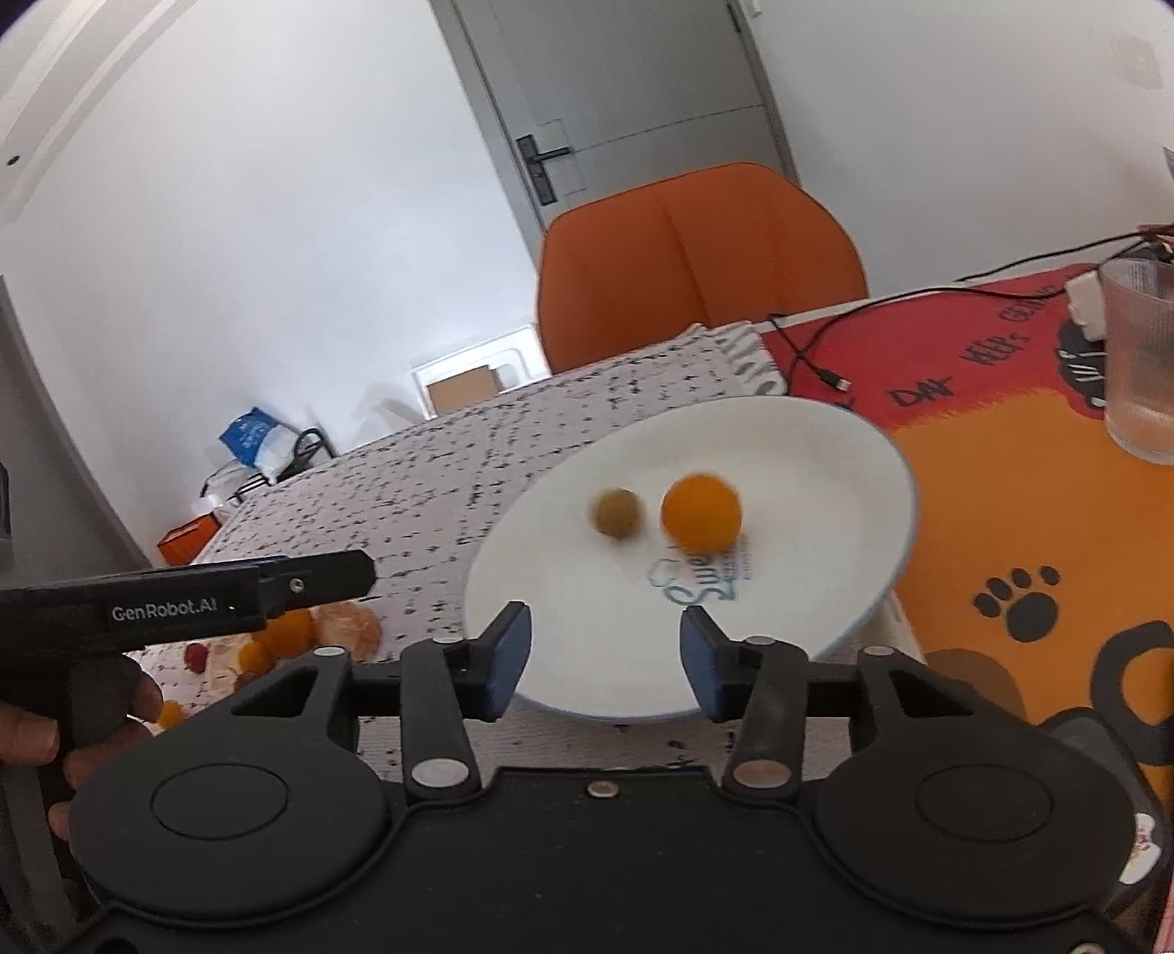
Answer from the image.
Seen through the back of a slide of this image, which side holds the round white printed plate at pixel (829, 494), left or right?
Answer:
left
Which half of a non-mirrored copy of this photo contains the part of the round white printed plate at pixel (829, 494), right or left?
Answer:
right
